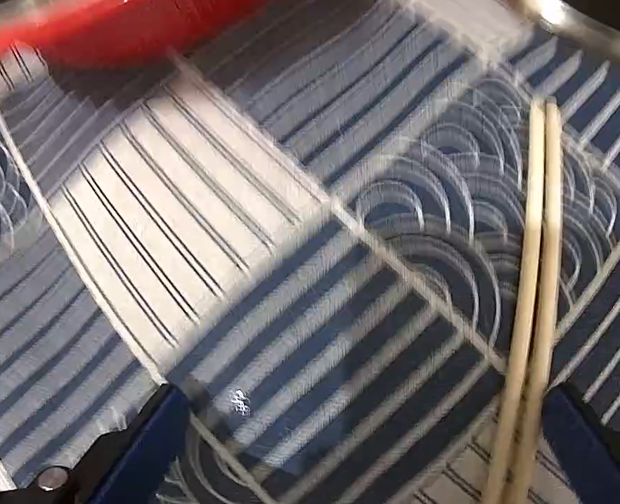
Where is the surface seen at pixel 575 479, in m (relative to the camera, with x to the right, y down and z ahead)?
(0.060, 0.053, 0.076)

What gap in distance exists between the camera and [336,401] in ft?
0.364

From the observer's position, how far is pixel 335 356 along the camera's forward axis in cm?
11.4

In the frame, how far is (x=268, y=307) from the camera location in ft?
0.392

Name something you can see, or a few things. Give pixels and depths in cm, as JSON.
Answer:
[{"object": "red colander", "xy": [195, 13], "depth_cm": 12.9}]

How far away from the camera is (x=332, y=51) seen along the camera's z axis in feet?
0.453

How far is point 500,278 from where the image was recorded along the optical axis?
0.113m

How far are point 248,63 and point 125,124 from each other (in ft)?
0.162

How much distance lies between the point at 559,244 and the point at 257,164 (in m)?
0.095

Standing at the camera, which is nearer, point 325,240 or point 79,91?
point 325,240

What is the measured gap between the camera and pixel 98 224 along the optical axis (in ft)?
0.439

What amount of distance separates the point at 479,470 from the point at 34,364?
0.146 m

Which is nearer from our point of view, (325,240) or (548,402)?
(548,402)

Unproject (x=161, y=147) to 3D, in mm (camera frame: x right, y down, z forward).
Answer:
(-51, -35, 138)

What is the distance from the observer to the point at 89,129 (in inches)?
5.69

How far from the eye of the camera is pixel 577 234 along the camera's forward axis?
113 mm

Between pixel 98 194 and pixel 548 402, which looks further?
pixel 98 194

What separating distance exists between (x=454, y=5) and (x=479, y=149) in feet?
0.212
